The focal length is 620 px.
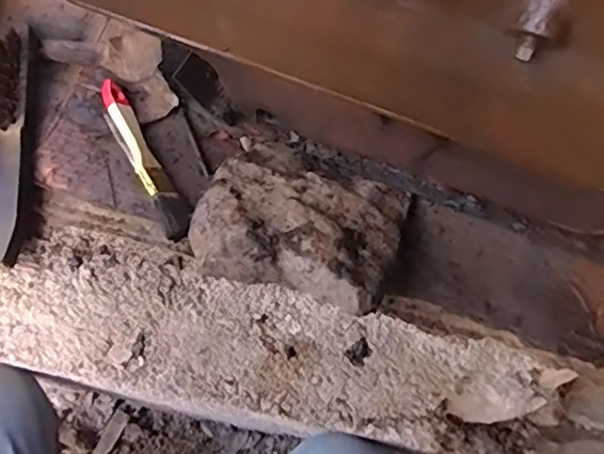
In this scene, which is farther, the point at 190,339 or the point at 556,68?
the point at 190,339

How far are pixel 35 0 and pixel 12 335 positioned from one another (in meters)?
0.330

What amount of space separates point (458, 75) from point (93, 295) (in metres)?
0.343

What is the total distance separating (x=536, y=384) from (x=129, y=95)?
0.447 metres

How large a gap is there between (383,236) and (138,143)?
21.8 centimetres

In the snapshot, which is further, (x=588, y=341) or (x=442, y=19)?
(x=588, y=341)

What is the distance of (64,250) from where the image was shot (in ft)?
1.667

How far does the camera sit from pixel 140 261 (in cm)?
50.8

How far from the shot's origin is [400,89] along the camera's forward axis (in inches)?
14.65

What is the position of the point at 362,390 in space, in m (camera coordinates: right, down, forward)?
(0.049, 0.137, 0.540)

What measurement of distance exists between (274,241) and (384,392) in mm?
199

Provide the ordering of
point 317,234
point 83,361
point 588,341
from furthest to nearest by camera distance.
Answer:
point 83,361, point 588,341, point 317,234

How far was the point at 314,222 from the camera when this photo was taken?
0.429 meters

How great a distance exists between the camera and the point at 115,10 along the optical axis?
432mm

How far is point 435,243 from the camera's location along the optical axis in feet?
1.652

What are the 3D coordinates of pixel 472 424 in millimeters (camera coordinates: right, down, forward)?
(164, 193, 639)

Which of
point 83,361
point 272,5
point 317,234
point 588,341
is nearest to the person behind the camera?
point 272,5

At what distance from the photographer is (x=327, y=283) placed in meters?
0.420

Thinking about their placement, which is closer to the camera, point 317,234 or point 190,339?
point 317,234

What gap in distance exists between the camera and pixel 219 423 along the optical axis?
82.3cm

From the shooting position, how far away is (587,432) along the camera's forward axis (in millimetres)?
727

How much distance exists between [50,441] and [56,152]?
28.2cm

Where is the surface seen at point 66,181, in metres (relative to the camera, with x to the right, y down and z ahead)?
(-0.205, -0.040, 0.519)
